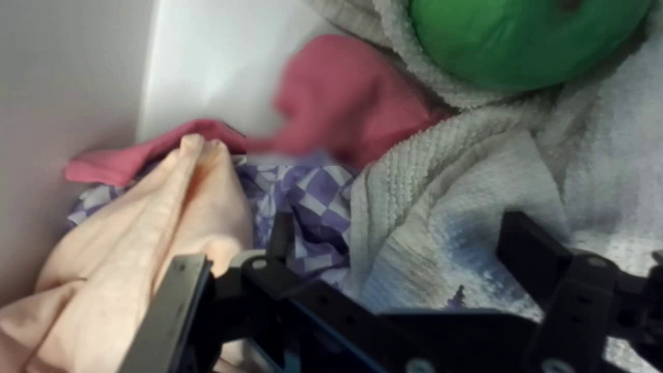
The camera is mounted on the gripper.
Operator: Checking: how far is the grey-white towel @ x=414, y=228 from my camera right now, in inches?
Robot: About 6.9 inches
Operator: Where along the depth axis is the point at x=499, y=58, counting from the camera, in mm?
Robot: About 147 millimeters
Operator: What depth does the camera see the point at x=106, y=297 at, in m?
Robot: About 0.170 meters
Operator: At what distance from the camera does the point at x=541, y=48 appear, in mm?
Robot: About 140 millimeters
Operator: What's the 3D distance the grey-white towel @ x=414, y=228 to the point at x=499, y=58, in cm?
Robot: About 7.9 centimeters
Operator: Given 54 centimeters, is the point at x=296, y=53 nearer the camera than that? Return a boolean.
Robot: True
